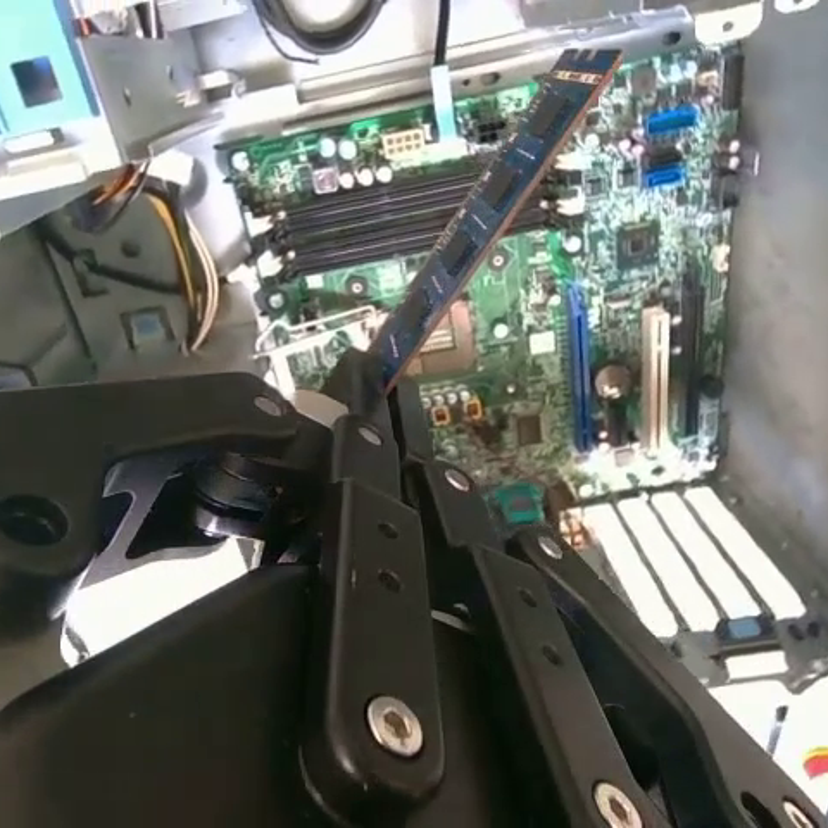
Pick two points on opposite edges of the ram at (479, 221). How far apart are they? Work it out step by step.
Real size ≈ 7.9 cm
Opposite edges: (378, 369), (597, 50)
Size in the image = √((597 − 378)² + (369 − 50)²) = 387 px
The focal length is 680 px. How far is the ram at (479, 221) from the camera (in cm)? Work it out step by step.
Distance from the camera = focal length × real size / size in the image = 680 × 7.9 / 387 = 13.9 cm
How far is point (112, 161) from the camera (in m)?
0.20
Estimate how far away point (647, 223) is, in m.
0.35
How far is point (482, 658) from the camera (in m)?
0.08
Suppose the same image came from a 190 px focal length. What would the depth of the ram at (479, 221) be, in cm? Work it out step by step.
Distance from the camera = focal length × real size / size in the image = 190 × 7.9 / 387 = 3.9 cm
